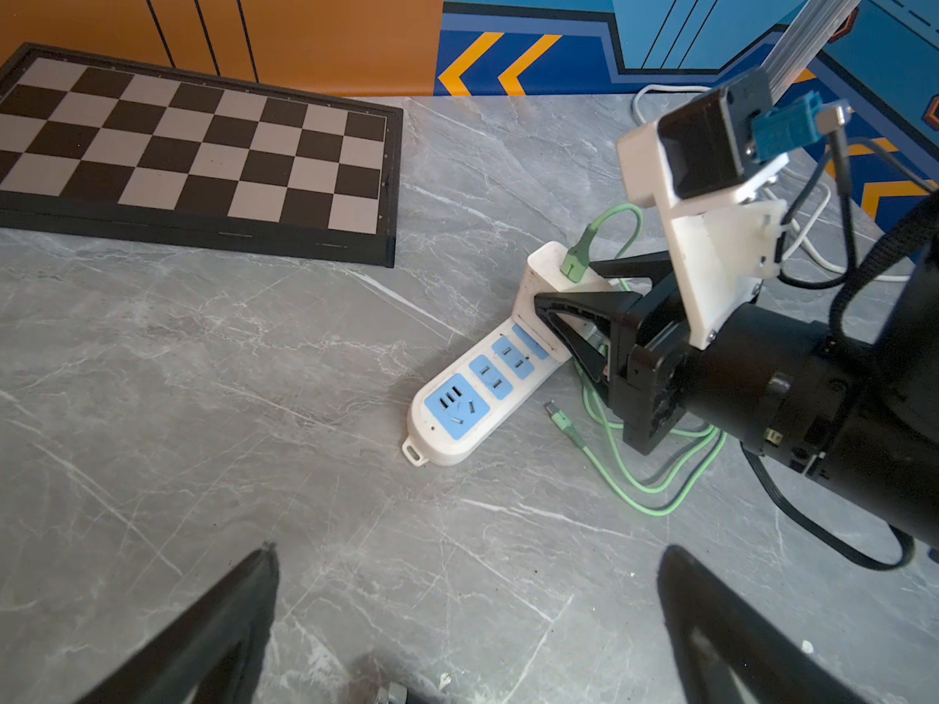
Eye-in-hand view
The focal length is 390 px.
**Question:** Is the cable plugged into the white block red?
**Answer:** No, it's green.

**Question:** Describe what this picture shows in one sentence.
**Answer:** A black robot gripper is at a white block with a green cable at the end of a white and blue power strip, on a grey marbled surface near a checkered board.

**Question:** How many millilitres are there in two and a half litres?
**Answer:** There are 2,500 millilitres in two and a half litres.

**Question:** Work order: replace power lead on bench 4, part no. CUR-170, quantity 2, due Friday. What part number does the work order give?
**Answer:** The part number is CUR-170.

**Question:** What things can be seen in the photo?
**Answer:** There is a power strip, a white block, a green cable, a black robot arm with a gripper, a checkered board and a colourful patterned backdrop.

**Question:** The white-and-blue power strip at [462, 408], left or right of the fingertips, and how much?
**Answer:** Left 0.2 inches.

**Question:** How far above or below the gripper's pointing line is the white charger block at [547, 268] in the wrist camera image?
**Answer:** Up 0.6 inches.

